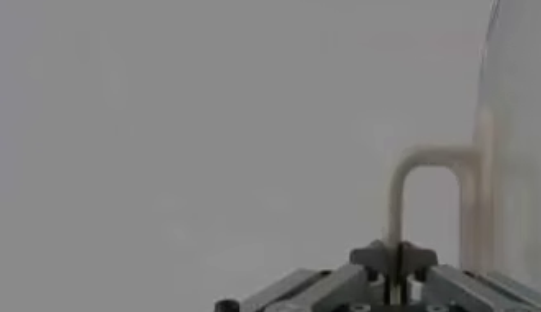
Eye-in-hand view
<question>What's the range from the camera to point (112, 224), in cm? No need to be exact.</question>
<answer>about 60 cm</answer>
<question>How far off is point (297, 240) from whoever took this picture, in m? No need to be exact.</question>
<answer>about 0.55 m</answer>
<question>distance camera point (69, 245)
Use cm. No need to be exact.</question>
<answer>about 61 cm</answer>
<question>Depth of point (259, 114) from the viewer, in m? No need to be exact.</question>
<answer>about 0.56 m</answer>
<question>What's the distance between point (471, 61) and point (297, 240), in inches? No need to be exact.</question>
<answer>about 10 in</answer>
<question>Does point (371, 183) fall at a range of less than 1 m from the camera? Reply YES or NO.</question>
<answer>YES</answer>
